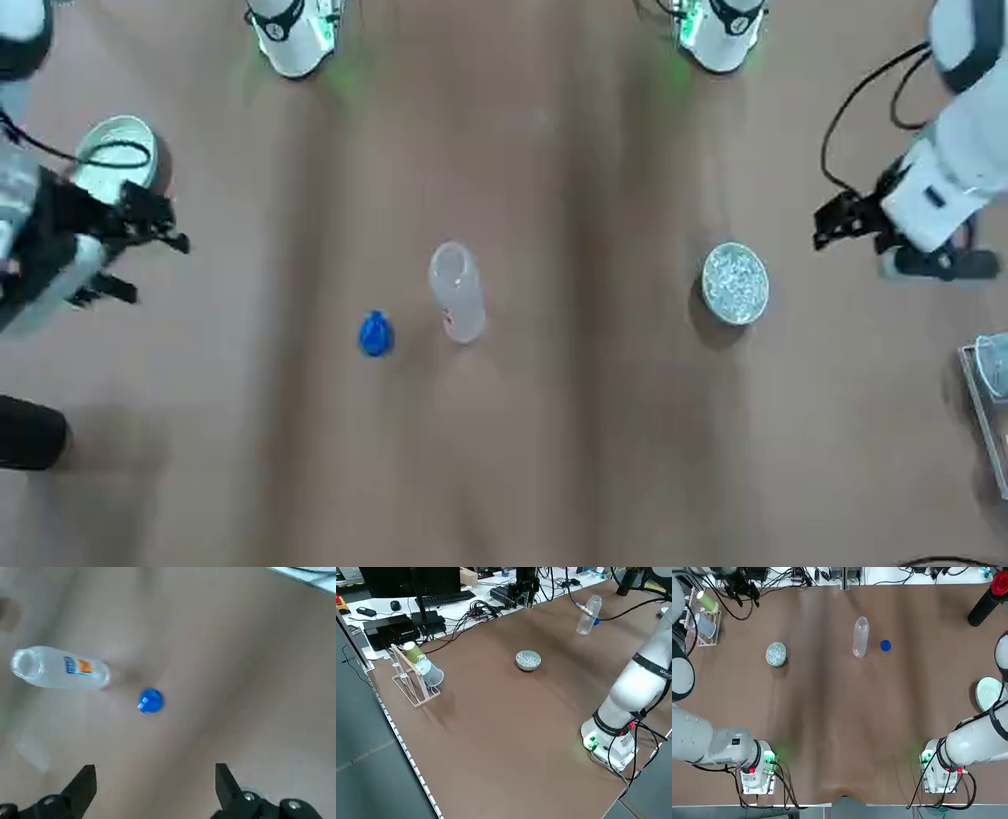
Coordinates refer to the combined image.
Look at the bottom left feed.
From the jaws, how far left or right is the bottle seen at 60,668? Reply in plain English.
Seen from the wrist camera, the bottle seen at 60,668 is offset from the fingertips by 0.227 m to the left.
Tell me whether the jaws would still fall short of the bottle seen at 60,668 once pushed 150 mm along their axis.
Yes
